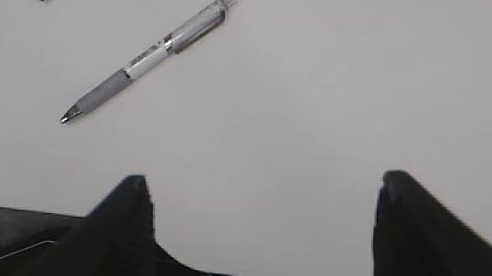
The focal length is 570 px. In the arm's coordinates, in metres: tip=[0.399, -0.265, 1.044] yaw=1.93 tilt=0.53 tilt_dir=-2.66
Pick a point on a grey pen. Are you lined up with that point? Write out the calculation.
Grey pen: at (212, 15)
Spot straight below the gripper: (279, 147)
Gap right in the image: about -0.046 m
Gap up in the image: about 0.091 m
Image right, in the arm's axes = (cos(yaw), sin(yaw)) = (cos(1.93), sin(1.93)) = (-0.352, 0.936)
Image up, in the arm's axes = (-sin(yaw), cos(yaw)) = (-0.936, -0.352)
Move = gap right * image right + gap up * image up = -0.046 * (-0.352, 0.936) + 0.091 * (-0.936, -0.352) = (-0.069, -0.075) m
New position = tip + move = (0.399, -0.265) + (-0.069, -0.075) = (0.330, -0.340) m
Distance to move = sqrt((-0.069)^2 + (-0.075)^2) = 0.102 m
Lined up (within 0.02 m)? 0.102 >= 0.02, so no
